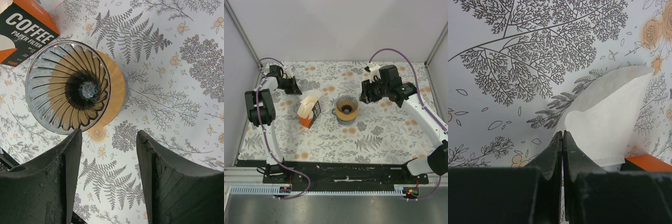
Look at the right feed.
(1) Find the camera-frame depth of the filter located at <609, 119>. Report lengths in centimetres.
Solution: about 18.5 cm
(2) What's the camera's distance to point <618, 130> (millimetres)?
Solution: about 199 mm
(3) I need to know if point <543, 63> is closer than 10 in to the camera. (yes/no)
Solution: yes
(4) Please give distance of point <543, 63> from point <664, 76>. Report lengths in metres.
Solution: about 0.169 m
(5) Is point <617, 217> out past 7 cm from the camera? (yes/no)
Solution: no
